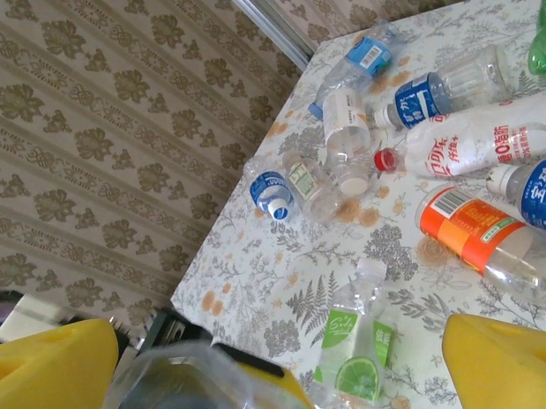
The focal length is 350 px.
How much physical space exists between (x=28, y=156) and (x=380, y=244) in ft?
2.08

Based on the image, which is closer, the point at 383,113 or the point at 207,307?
the point at 383,113

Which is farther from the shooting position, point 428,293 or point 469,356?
point 428,293

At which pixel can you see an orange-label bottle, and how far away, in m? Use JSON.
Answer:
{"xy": [472, 230], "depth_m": 0.296}

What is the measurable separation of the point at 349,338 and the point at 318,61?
64.9 cm

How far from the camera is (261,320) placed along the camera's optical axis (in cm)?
52.6

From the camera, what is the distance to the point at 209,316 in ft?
2.06

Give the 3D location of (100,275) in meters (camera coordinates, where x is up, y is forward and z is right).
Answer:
(-0.151, 0.733, -0.369)

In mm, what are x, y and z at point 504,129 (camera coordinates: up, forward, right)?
(75, 337, 231)

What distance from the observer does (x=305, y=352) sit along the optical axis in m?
0.44

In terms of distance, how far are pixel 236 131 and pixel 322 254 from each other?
17.91 inches

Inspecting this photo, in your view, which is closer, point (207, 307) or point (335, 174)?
point (335, 174)

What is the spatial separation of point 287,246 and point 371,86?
31.4 centimetres

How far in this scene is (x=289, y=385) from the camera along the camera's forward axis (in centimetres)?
16.8

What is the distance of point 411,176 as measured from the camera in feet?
1.46

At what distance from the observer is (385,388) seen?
0.35 m

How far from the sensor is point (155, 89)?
2.387 feet

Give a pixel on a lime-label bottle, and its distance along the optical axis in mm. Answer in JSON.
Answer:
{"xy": [357, 345], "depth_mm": 330}

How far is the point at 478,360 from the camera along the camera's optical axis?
79mm
